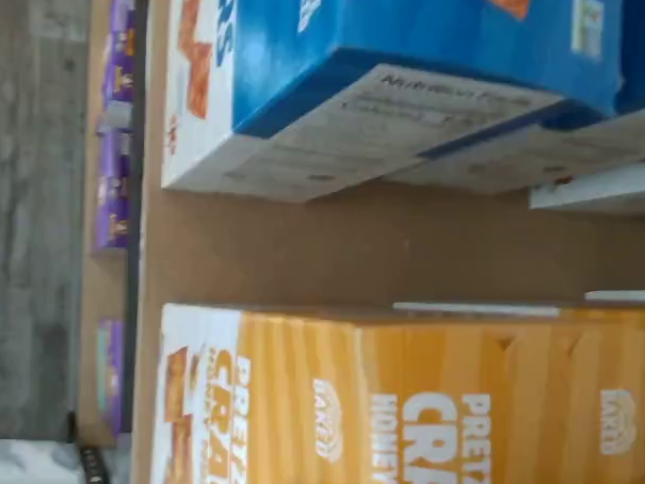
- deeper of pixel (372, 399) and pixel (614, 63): pixel (614, 63)
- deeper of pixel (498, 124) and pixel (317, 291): pixel (317, 291)
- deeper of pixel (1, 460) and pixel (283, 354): pixel (1, 460)
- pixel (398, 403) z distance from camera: 116mm
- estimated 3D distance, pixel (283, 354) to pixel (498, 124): 83mm
